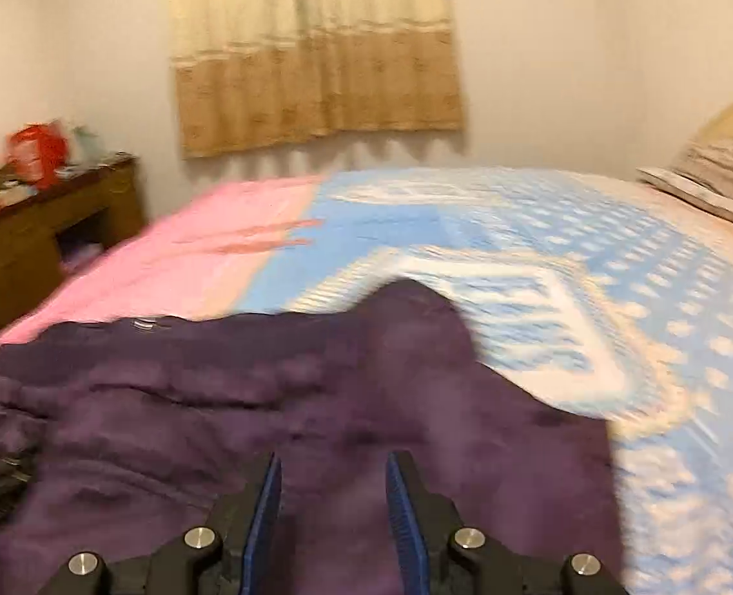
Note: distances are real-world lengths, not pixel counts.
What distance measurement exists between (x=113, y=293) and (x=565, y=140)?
1959mm

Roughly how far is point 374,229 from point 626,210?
22.76 inches

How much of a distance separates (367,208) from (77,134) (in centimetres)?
193.9

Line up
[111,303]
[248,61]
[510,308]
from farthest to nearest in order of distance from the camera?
1. [248,61]
2. [111,303]
3. [510,308]

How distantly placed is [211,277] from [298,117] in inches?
59.20

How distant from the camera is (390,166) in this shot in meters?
1.850

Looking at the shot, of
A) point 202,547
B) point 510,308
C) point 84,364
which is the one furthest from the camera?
point 510,308

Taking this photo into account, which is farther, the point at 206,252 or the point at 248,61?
the point at 248,61

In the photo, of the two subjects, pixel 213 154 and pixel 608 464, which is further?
pixel 213 154

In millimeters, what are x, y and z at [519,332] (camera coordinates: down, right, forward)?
(25, 125, 310)

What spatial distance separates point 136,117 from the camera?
5.721 ft

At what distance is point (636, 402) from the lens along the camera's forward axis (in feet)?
0.730

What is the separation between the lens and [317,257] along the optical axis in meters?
0.488

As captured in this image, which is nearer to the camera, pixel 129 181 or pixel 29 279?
pixel 29 279

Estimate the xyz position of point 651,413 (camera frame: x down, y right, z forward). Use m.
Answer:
(0.068, 0.194, 0.211)

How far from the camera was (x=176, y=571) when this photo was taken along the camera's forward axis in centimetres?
5.3

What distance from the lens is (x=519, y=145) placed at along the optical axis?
1.736 meters

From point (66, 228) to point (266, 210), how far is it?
140.1cm

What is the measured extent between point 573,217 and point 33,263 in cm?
170.1

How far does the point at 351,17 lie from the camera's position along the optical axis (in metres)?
1.496

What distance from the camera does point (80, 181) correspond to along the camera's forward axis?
1.423 metres

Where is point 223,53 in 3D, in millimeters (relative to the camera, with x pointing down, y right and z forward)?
(-1210, -639, 1577)

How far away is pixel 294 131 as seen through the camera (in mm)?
1745
